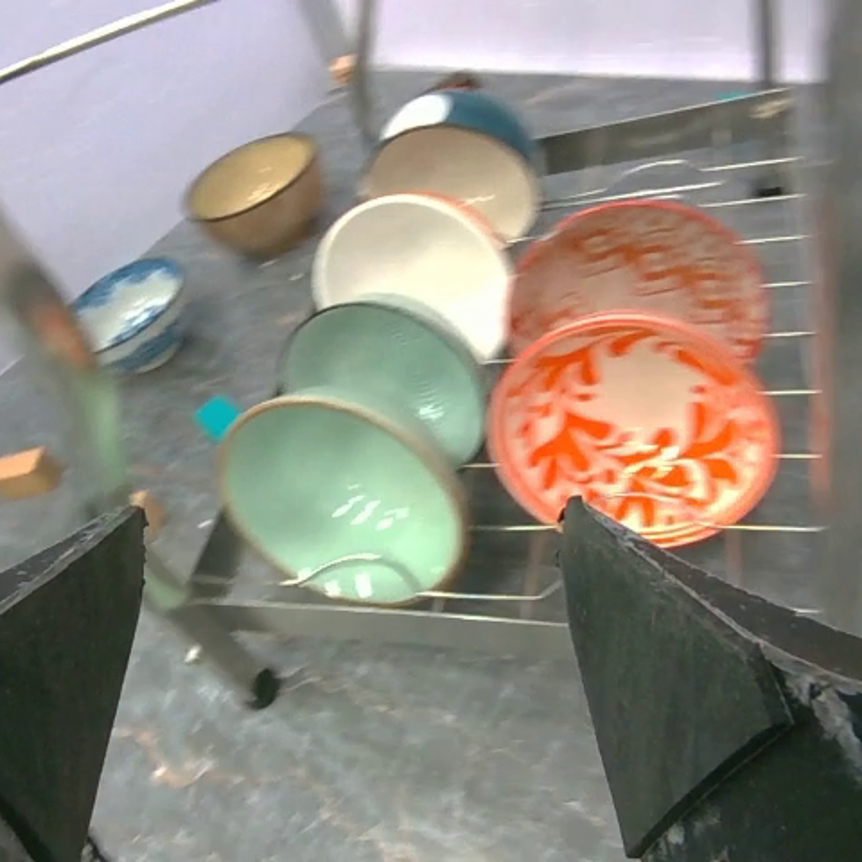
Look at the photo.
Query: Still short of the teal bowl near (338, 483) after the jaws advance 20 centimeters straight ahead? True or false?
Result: False.
